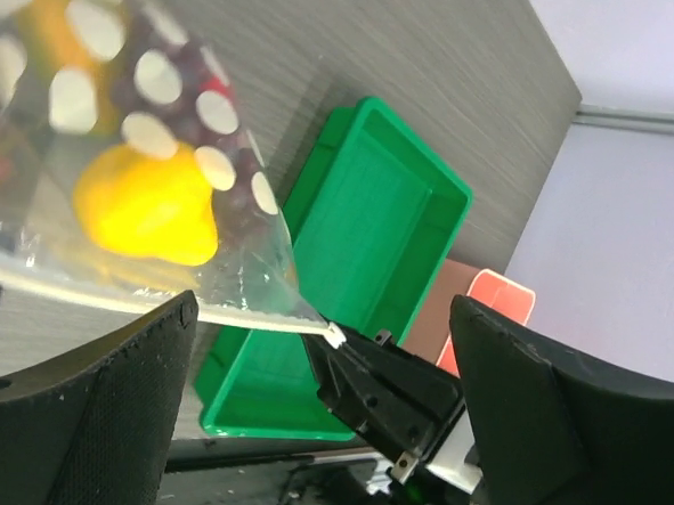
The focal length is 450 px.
**Question:** Tell me the distance between the camera and pixel (558, 474). I need it in mm.
**Answer:** It's roughly 81mm from the lens.

**Question:** Let me know whether pixel (290, 130) is farther from the camera than 800mm.
**Answer:** No.

**Question:** How far into the scene is pixel (646, 309), counting from the camera in mm?
**Answer:** 738mm or so.

**Question:** Pixel (340, 383) and pixel (578, 469): which of them is farther from the lens?
**Answer:** Pixel (340, 383) is deeper.

**Question:** Going by depth from the camera, is pixel (390, 382) the nearer one relative to pixel (107, 205)?
**Answer:** No.

**Question:** What's the 3D distance pixel (340, 383) to pixel (290, 130) in mm?
**Answer:** Roughly 260mm in a straight line.

